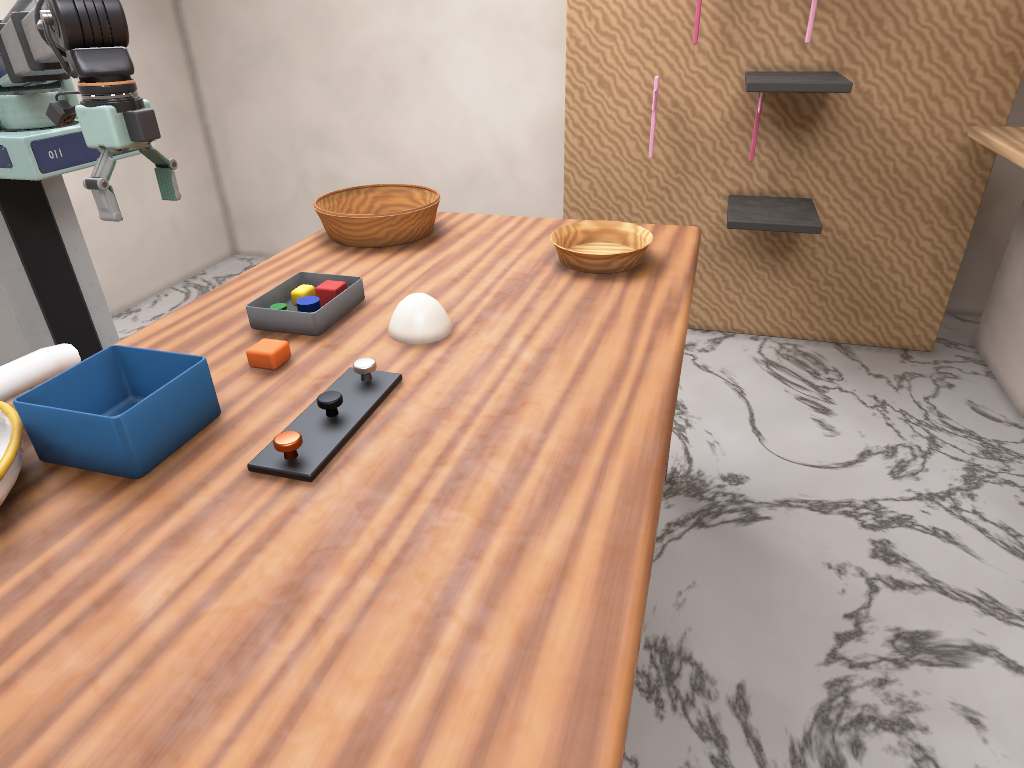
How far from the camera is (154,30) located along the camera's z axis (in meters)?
3.15

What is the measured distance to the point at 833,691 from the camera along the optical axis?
134.7 cm

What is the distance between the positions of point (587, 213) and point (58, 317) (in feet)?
6.17

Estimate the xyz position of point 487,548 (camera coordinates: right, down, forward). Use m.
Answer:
(-0.025, 0.170, 0.685)

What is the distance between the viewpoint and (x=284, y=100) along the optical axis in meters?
3.33

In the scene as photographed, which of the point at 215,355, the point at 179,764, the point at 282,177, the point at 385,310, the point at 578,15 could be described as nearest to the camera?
the point at 179,764

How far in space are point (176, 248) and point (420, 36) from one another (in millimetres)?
1651

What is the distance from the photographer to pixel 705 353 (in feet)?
8.71

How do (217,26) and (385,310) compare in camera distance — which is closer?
(385,310)

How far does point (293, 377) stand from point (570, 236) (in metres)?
0.76

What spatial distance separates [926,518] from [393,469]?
1622 mm

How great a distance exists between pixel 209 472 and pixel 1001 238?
3151 millimetres

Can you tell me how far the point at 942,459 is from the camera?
201.3cm

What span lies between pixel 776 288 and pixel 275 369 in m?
2.20

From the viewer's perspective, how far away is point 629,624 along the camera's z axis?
1.962 ft

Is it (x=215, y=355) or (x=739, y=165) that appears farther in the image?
(x=739, y=165)

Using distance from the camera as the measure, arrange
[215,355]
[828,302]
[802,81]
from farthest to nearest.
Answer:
[828,302] > [802,81] > [215,355]

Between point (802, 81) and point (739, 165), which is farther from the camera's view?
point (739, 165)

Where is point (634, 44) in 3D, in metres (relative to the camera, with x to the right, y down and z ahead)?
(0.443, -1.226, 2.388)

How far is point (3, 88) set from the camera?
55.86 inches

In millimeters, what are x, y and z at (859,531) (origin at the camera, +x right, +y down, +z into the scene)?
(920, 390, 1749)

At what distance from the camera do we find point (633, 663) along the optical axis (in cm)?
56.9

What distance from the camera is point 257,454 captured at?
84.0 centimetres
